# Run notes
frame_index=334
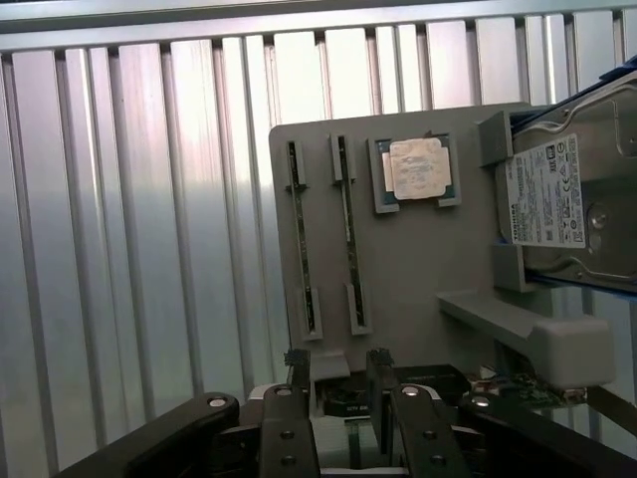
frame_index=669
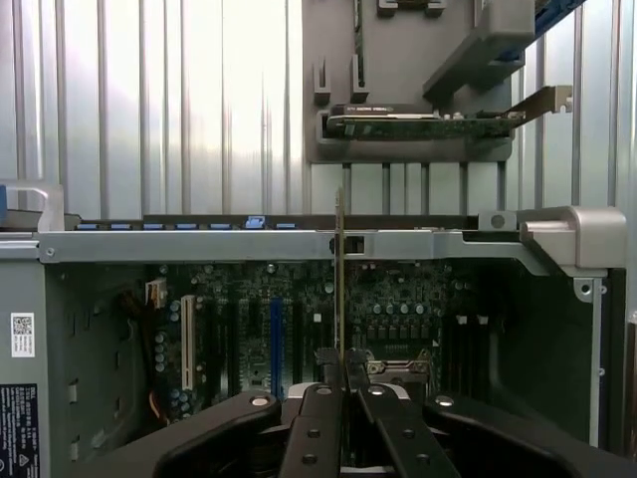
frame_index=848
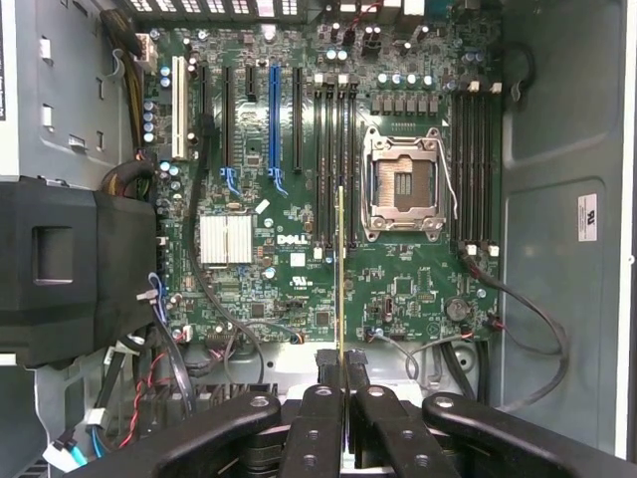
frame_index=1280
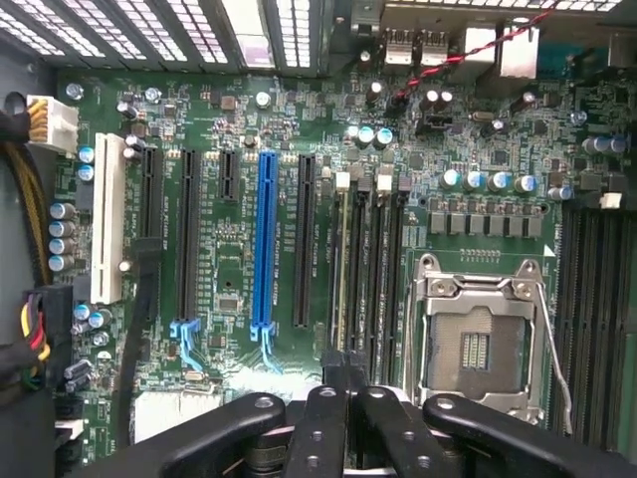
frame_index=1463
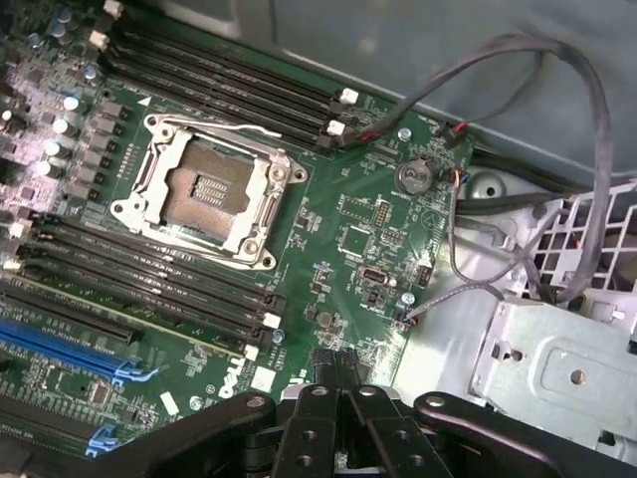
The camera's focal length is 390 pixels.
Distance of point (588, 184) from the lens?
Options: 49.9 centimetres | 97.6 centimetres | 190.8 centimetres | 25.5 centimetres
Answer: 25.5 centimetres
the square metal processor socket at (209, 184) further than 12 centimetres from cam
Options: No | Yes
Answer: Yes
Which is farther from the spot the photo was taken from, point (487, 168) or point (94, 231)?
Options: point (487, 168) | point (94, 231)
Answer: point (487, 168)
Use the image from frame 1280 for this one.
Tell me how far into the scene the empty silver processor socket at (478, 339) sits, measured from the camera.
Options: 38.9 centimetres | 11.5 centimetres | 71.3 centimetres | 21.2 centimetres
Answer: 21.2 centimetres
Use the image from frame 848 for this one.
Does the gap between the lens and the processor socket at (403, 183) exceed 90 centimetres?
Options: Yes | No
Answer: No
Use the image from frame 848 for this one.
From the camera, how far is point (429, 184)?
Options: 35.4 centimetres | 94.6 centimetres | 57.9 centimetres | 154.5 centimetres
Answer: 35.4 centimetres
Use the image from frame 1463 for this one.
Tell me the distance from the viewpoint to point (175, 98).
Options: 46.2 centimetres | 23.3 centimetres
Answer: 23.3 centimetres
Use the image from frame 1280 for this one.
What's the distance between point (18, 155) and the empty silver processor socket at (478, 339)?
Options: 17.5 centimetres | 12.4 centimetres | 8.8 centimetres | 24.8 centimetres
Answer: 24.8 centimetres
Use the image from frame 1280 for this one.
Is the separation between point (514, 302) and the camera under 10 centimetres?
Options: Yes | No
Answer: No
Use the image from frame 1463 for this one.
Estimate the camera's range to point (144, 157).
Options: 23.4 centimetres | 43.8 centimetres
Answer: 23.4 centimetres
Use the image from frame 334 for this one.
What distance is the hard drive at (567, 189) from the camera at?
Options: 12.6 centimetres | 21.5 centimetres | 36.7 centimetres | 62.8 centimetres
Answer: 21.5 centimetres
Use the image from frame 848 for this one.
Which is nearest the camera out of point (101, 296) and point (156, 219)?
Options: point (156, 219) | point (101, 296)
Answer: point (101, 296)
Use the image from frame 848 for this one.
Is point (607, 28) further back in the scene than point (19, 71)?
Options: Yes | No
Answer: Yes
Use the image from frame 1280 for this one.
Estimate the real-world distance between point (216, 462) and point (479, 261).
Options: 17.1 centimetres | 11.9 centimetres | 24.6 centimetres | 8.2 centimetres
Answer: 17.1 centimetres
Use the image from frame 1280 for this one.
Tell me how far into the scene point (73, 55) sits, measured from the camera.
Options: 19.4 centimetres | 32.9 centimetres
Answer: 19.4 centimetres
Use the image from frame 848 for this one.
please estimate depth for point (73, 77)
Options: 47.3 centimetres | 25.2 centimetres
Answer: 25.2 centimetres
